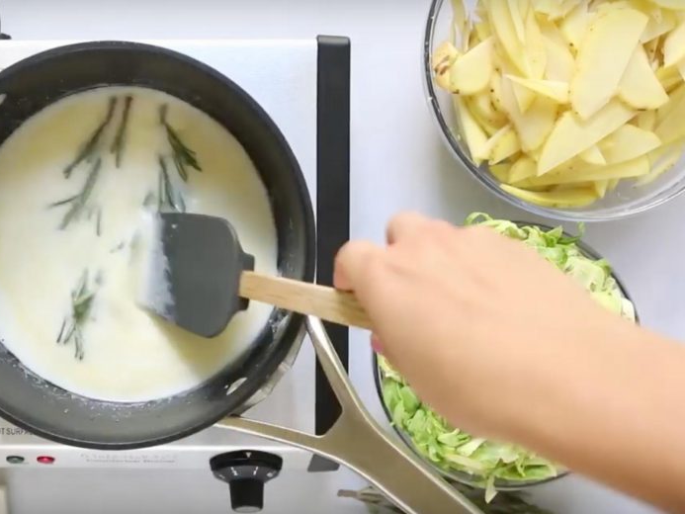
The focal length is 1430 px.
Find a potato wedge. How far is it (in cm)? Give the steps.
Location: (592, 173)
Endpoints: (514, 184), (648, 165)
Apparent size = √((648 - 514)² + (184 - 165)²) = 135 px
True size ≈ 7.8 cm
Distance = focal length · true size / apparent size = 1430 · 7.8 / 135 = 82.6 cm
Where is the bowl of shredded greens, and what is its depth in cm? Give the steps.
Location: (470, 447)
Endpoints: (440, 471), (582, 226)
Apparent size = √((582 - 440)² + (471 - 226)²) = 283 px
True size ≈ 16.1 cm
Distance = focal length · true size / apparent size = 1430 · 16.1 / 283 = 81.4 cm
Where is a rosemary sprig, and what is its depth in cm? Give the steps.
Location: (78, 315)
Endpoints: (74, 357), (87, 270)
Apparent size = √((87 - 74)² + (357 - 270)²) = 88 px
True size ≈ 4.9 cm
Distance = focal length · true size / apparent size = 1430 · 4.9 / 88 = 79.6 cm
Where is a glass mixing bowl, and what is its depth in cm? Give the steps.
Location: (470, 476)
Endpoints: (435, 469), (599, 254)
Apparent size = √((599 - 435)² + (469 - 254)²) = 270 px
True size ≈ 15.6 cm
Distance = focal length · true size / apparent size = 1430 · 15.6 / 270 = 82.6 cm
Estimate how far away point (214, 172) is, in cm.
79.6
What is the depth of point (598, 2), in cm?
81.4
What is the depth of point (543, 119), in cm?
80.7
